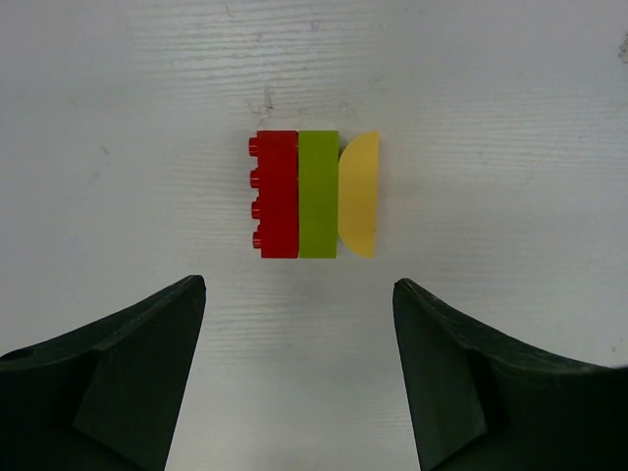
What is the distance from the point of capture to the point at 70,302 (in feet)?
0.787

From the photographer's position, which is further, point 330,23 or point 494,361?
point 330,23

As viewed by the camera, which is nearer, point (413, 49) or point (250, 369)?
point (413, 49)

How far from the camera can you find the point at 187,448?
268mm

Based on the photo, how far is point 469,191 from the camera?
0.719 feet

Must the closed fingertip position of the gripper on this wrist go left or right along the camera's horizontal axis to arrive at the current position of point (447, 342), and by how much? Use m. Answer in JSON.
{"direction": "right", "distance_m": 0.037}

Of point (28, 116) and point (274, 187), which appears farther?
point (28, 116)

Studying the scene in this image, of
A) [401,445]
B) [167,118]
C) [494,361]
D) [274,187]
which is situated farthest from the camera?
[401,445]

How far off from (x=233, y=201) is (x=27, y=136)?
12.1cm

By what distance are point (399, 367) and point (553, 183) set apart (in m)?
0.145

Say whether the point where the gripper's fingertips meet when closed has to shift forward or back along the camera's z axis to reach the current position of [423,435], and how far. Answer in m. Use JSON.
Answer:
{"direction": "back", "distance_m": 0.041}

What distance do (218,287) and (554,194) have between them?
0.676 feet

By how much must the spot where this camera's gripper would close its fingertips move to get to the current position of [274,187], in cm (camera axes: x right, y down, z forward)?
(-1.2, -4.3, 4.0)

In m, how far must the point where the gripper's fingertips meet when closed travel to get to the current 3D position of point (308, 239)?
0.049

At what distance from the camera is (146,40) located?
0.200 m

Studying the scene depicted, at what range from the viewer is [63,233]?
0.748 feet

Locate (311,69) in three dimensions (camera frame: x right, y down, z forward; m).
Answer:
(0.001, -0.092, 0.203)

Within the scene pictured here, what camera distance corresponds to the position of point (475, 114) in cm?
20.8

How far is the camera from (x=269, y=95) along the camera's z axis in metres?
0.207

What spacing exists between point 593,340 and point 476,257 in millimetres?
98

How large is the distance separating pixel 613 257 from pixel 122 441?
26.9 centimetres

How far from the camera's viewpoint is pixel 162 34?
0.200 meters

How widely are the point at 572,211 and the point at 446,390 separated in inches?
7.34

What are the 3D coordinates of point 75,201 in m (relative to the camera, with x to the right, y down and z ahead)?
(-0.138, -0.023, 0.223)

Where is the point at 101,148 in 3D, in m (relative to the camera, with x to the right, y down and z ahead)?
(-0.118, -0.052, 0.215)

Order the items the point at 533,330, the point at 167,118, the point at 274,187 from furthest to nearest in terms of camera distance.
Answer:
the point at 533,330
the point at 167,118
the point at 274,187

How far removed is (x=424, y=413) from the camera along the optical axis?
0.107 m
